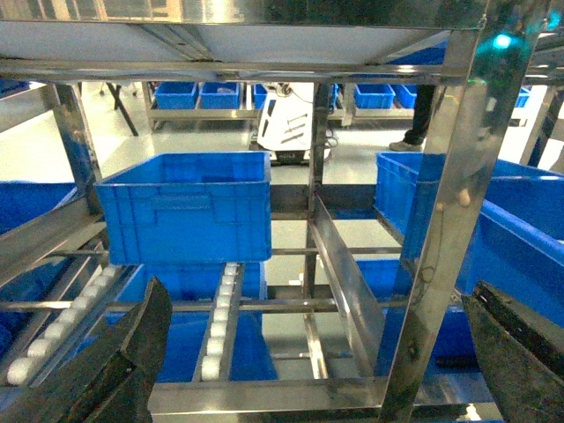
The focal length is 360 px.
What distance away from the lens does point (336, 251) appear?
75.0cm

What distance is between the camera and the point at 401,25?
209 millimetres

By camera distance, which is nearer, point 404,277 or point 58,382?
point 58,382

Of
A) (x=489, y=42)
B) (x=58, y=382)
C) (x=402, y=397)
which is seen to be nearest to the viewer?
(x=58, y=382)

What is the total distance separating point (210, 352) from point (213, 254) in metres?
0.242

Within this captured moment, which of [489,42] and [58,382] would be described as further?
[489,42]

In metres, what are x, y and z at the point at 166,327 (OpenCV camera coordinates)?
(-0.034, 0.030, 0.097)

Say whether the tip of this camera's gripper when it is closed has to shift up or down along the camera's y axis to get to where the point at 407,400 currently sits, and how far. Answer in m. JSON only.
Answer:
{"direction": "down", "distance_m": 0.178}

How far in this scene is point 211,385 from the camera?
0.426 m

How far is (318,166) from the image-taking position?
1052 mm

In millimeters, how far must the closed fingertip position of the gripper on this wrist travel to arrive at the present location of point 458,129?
192

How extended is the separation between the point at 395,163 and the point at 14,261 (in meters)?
0.898

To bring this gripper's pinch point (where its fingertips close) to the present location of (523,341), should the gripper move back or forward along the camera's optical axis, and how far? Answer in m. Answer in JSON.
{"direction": "back", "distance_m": 0.023}

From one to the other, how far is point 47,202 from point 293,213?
30.88 inches

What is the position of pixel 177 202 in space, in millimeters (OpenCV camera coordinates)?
(-205, -29, 647)

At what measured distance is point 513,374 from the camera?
7.9cm

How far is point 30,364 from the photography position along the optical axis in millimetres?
450

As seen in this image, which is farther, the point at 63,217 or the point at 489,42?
the point at 63,217

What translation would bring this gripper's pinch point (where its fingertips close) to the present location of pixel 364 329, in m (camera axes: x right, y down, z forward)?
(0.100, 0.142, 0.427)

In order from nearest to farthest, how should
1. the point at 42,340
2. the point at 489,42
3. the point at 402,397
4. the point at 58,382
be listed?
the point at 58,382 → the point at 489,42 → the point at 402,397 → the point at 42,340

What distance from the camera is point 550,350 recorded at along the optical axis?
0.074 meters

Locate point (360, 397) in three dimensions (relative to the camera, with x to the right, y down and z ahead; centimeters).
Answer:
(8.1, 20.9, 41.1)

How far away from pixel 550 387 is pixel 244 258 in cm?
65.2

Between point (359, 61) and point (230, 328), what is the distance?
417 millimetres

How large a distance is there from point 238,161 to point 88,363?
1.018 metres

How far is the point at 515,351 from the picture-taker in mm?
78

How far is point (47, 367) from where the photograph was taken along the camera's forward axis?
46.5 centimetres
